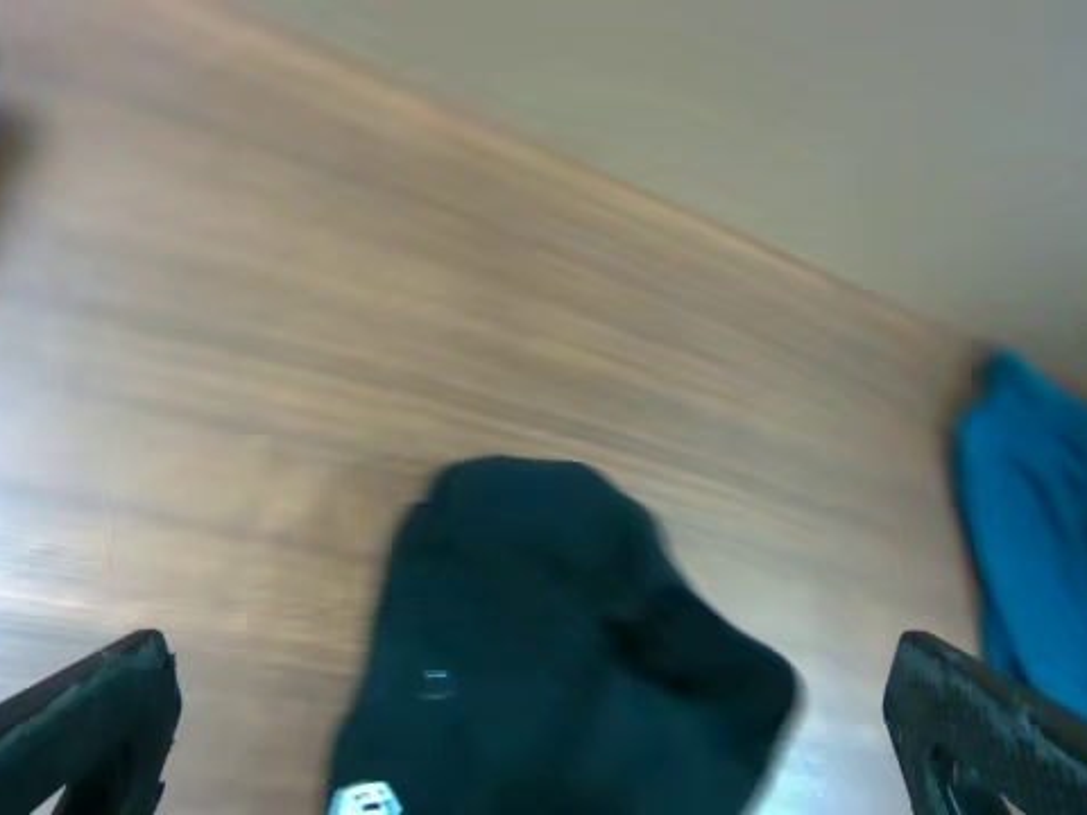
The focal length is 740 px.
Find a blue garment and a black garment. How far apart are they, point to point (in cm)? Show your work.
Blue garment: pixel (1083, 632), depth ≈ 56.2 cm
Black garment: pixel (569, 698), depth ≈ 31.8 cm
Gap in the image plane ≈ 41.1 cm
Depth gap = 56.2 − 31.8 = 24.4 cm
Straight-line distance = √(gap in the image plane² + depth gap²) = √(41.1² + 24.4²) = 47.8 cm
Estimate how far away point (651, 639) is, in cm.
34.6
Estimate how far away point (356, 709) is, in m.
0.305
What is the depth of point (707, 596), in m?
0.452
